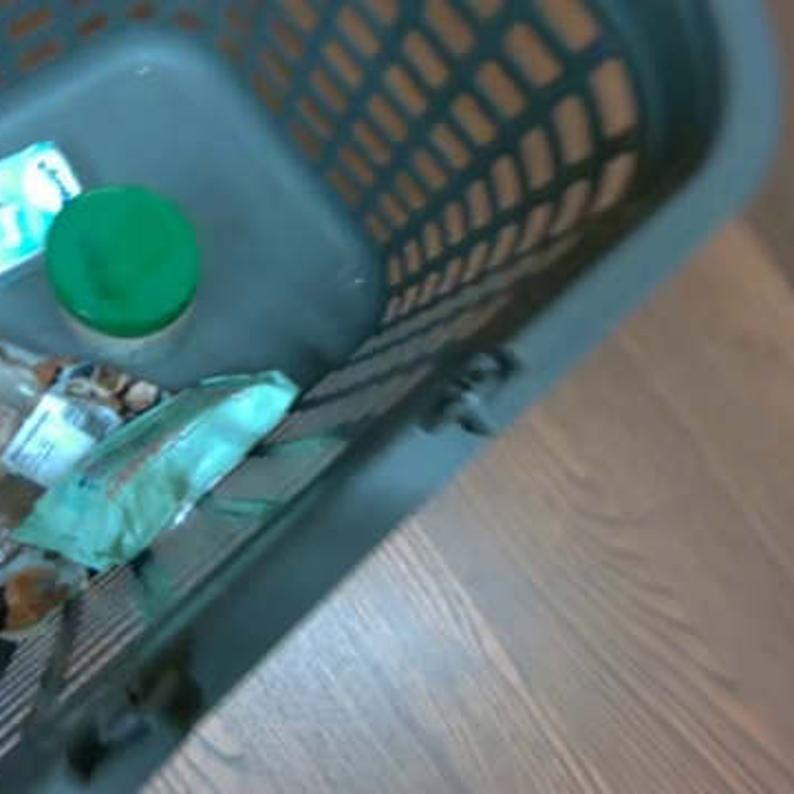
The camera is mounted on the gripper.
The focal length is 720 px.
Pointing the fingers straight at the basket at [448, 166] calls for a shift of 3cm to the right and 2cm up.
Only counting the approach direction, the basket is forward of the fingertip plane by 29cm.
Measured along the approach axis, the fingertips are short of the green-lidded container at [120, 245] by 24cm.
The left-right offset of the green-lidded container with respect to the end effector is 11cm to the left.
